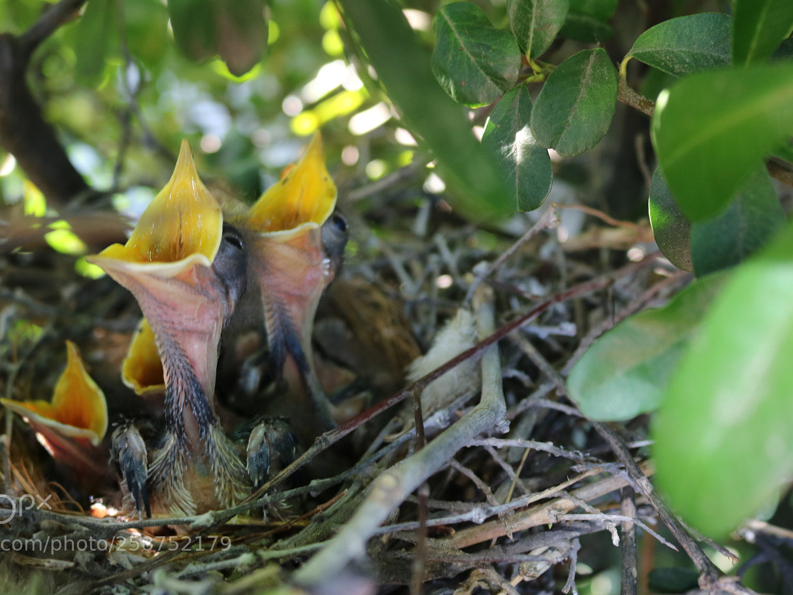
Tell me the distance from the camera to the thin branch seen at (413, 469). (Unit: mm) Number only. 145
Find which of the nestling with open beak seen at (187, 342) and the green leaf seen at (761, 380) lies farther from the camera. nestling with open beak
